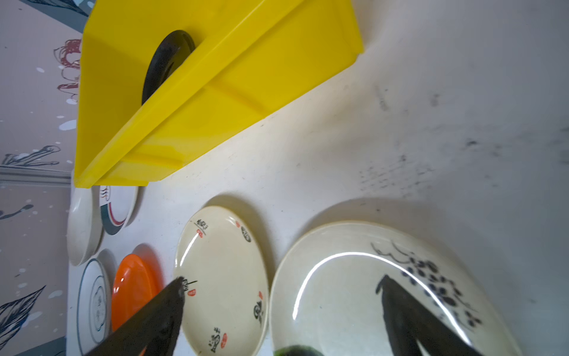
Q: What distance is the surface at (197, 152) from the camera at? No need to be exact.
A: 26 cm
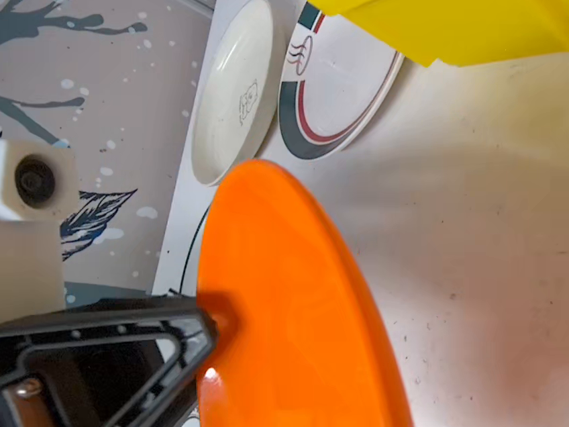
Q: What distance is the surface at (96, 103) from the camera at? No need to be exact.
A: 78 cm
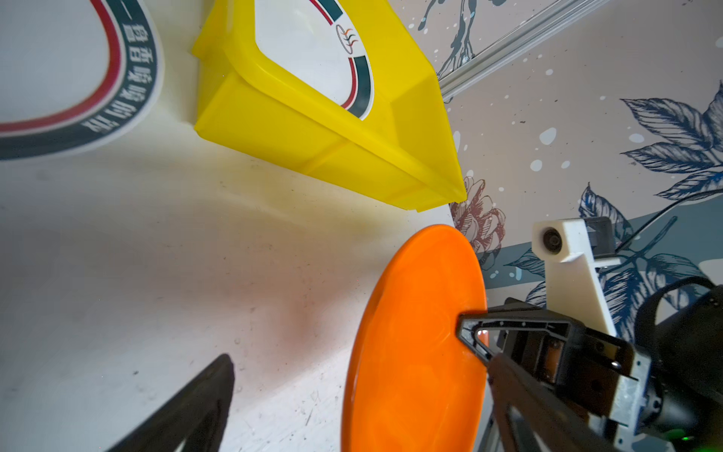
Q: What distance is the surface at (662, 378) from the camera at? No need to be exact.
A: 19 cm
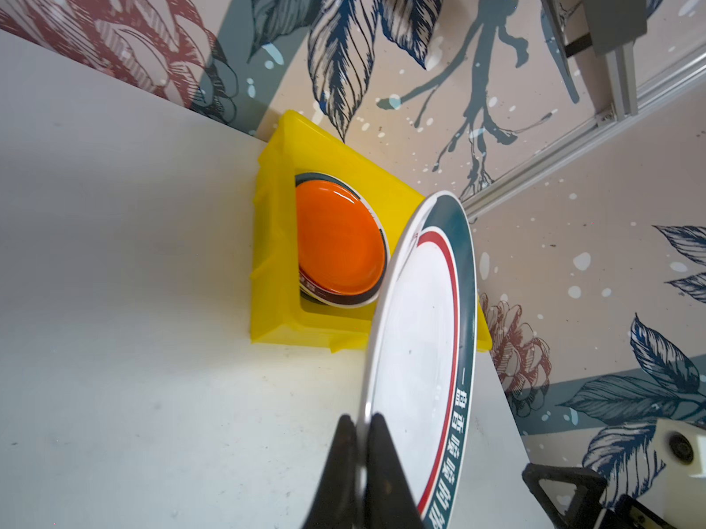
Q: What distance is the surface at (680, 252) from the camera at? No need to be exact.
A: 50 cm
